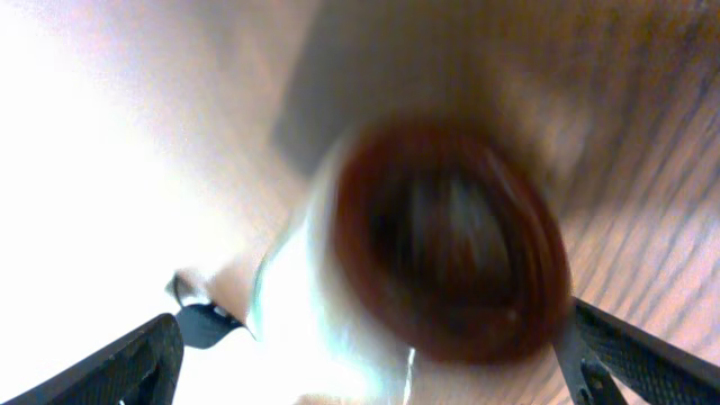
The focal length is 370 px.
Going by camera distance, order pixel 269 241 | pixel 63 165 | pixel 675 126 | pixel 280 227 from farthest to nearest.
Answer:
pixel 63 165, pixel 269 241, pixel 280 227, pixel 675 126

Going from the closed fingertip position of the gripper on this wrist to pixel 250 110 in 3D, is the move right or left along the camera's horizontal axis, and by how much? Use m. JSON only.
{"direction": "left", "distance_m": 0.044}

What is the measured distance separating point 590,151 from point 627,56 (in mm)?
22

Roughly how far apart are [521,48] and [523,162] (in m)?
0.030

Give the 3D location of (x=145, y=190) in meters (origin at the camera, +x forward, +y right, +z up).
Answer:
(0.324, -0.189, 0.009)

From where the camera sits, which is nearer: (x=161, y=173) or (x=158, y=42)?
(x=158, y=42)

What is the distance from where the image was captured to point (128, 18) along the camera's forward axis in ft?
0.514

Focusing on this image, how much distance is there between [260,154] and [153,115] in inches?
3.39

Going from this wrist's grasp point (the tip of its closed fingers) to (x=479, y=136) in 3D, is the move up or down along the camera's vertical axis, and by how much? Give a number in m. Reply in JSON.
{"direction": "up", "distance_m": 0.052}

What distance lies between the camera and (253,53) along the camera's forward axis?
127mm

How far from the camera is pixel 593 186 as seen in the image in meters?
0.089

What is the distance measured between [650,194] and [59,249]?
53.1 centimetres

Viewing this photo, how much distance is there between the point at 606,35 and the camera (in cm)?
6.8

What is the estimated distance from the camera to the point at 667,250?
89 millimetres

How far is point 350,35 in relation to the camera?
0.329 ft

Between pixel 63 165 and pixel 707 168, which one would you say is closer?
pixel 707 168

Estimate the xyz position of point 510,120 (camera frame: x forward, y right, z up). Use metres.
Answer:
(0.090, 0.038, 0.020)

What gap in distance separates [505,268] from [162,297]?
1.898 ft

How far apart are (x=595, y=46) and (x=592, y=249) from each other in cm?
5.7

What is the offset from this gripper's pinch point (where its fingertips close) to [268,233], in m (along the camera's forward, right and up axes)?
(0.131, -0.055, 0.015)

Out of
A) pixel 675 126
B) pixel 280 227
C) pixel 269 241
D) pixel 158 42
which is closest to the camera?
pixel 675 126

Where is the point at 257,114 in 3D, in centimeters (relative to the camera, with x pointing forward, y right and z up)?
(15.0, -4.1, 3.6)

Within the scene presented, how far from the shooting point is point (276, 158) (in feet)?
0.538

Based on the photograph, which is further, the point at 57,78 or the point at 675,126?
the point at 57,78

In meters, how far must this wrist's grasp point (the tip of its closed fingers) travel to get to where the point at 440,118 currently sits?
0.063

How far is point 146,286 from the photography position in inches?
20.60

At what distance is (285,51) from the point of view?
0.118 m
